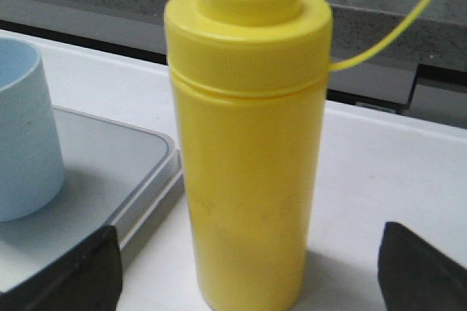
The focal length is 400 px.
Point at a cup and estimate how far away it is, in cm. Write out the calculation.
Location: (27, 159)
Edges: (28, 44), (28, 213)
Size in pixels = 213 − 44 = 169 px
True size ≈ 9.3 cm
Distance from the camera = focal length × true size ÷ size in pixels = 400 × 9.3 ÷ 169 = 22.0 cm
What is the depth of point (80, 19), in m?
0.483
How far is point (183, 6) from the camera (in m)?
0.139
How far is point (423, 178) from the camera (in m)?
0.315
